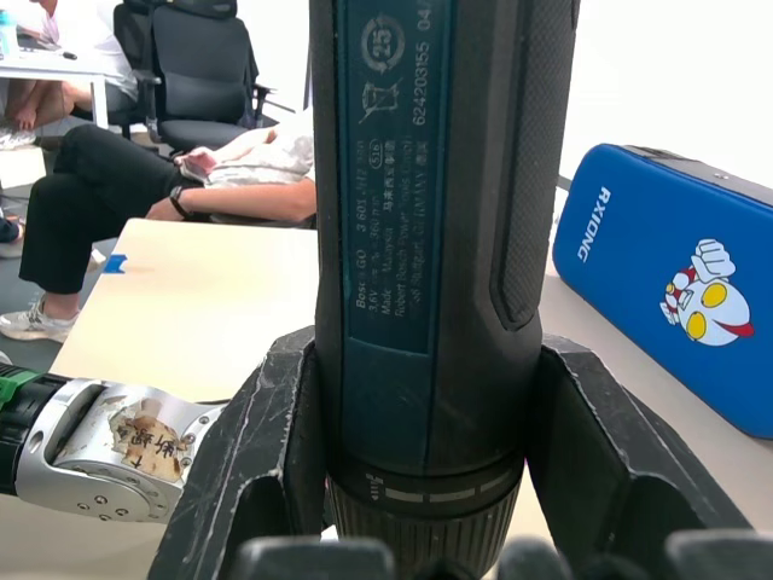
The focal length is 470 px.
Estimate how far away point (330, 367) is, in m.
0.073
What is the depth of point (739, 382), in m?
0.435
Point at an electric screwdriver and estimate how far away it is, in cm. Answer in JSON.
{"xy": [441, 96], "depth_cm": 5.7}
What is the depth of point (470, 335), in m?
0.064
